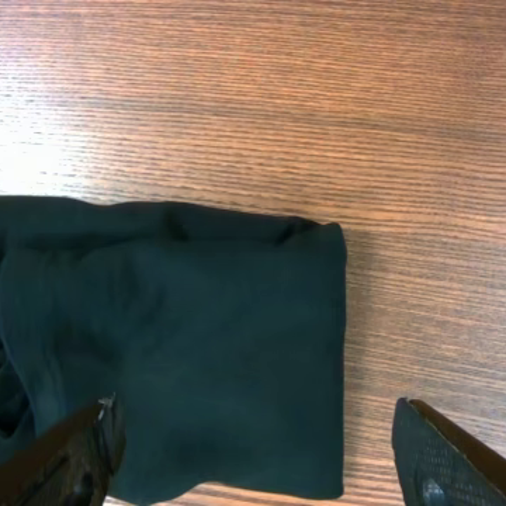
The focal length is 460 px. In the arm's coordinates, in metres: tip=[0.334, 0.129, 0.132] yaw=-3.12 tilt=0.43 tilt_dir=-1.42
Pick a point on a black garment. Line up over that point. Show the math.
Black garment: pixel (10, 307)
Spot straight below the gripper: (273, 324)
Offset right in the image ≈ -0.126 m
Offset up in the image ≈ 0.008 m
Image right, in the arm's axes = (cos(yaw), sin(yaw)) = (cos(-3.12), sin(-3.12)) = (-1.000, -0.022)
Image up, in the arm's axes = (-sin(yaw), cos(yaw)) = (0.022, -1.000)
Move = offset right · image right + offset up · image up = -0.126 · (-1.000, -0.022) + 0.008 · (0.022, -1.000) = (0.126, -0.005) m
New position = tip + move = (0.334, 0.129) + (0.126, -0.005) = (0.460, 0.124) m
Distance to move = √(0.126² + (-0.005)²) = 0.126 m
Lined up before the move (within 0.02 m)? 0.126 ≥ 0.02, so no
